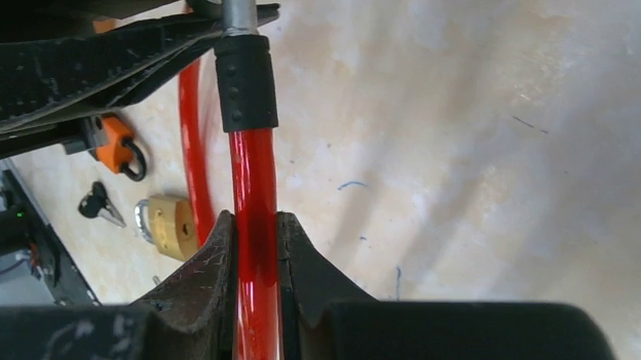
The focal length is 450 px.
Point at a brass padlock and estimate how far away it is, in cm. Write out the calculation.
Position in the image: (166, 229)
Edges: (160, 195), (172, 257)
Apparent size = sqrt((172 - 160)^2 + (257 - 195)^2) = 63 px
Real size ≈ 4.8 cm
Distance from the camera = focal length * real size / apparent size = 450 * 4.8 / 63 = 34.3 cm
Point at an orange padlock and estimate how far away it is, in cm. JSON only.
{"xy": [118, 154], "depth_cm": 36.6}
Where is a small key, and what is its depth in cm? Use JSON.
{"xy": [93, 206], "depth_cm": 43.1}
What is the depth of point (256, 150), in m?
0.122
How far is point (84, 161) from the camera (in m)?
0.458
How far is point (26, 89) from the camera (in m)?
0.116
